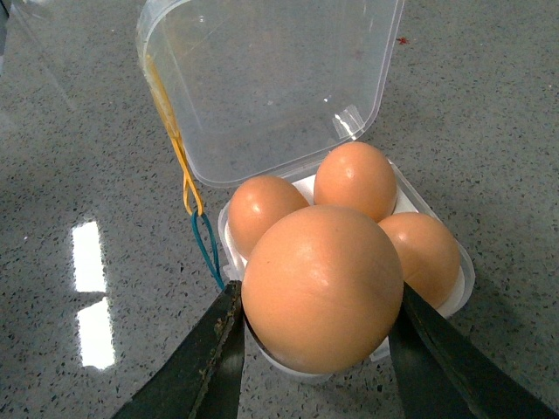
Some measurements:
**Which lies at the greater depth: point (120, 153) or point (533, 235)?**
point (120, 153)

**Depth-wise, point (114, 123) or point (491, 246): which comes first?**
That's point (491, 246).

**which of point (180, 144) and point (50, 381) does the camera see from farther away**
Point (50, 381), it's more distant.

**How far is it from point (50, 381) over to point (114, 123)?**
Estimated: 21 cm.

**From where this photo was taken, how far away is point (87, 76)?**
I'd estimate 36 cm.

